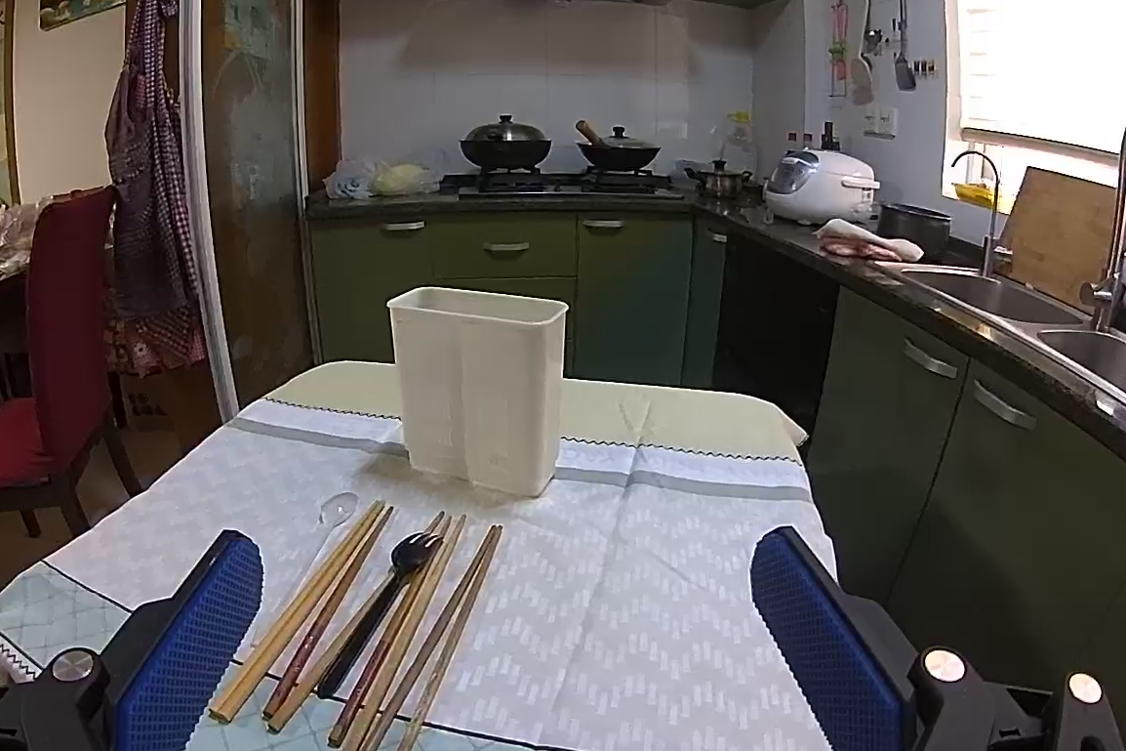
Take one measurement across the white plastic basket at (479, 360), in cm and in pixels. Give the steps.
Real span ≈ 16.2 cm
Edge pixels: (466, 478), (478, 292)
Apparent span = √((478 - 466)² + (478 - 292)²) = 186 px
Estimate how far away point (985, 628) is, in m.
0.589
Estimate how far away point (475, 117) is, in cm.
222.1
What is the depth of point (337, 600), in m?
0.385
